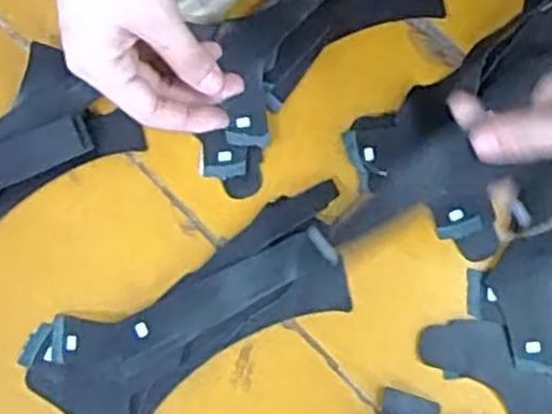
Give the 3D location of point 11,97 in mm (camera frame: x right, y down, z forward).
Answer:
(-171, -72, 517)

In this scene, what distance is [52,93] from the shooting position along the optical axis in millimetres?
511

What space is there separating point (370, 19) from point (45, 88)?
21.7 cm

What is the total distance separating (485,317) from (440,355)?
3.6cm

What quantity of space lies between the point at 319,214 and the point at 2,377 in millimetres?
216

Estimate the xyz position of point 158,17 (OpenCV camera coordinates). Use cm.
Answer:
(-5.6, -9.0, 36.8)

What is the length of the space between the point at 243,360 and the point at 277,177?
0.374 feet

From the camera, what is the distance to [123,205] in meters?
0.509

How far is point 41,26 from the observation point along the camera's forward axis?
0.525m

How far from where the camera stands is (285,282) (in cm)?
48.9

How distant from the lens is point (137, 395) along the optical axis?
0.486 meters

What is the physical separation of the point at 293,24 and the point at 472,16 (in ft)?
0.396

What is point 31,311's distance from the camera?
506mm

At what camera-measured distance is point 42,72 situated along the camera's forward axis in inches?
20.18

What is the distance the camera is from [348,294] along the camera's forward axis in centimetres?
49.0

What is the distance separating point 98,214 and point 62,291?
52 mm

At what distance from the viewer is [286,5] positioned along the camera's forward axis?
50.4 centimetres

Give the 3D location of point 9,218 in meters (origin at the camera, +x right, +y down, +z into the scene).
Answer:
(-0.168, 0.006, 0.512)
